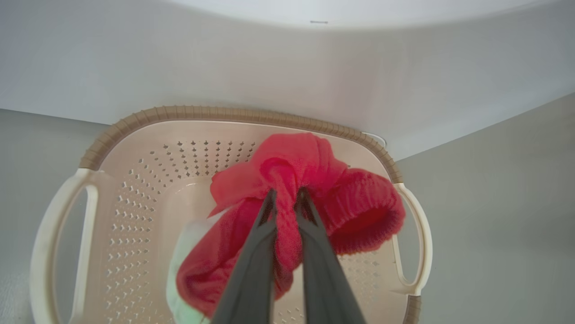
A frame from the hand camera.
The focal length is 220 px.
[INFO] sensor-to-pixel (258,92) distance: 177 mm
[INFO] the basket @ (224,113) / pixel (196,194) distance: 136 mm
[INFO] further back: the basket @ (224,113) or pixel (196,194): pixel (196,194)
[INFO] straight-line distance pixel (258,92) to pixel (201,112): 51 mm
[INFO] pixel (233,157) range from camera: 250 mm
[INFO] pixel (102,21) distance from lens: 112 mm
[INFO] more distant: pixel (201,112) or pixel (361,119): pixel (361,119)
[INFO] pixel (286,12) range from camera: 111 mm
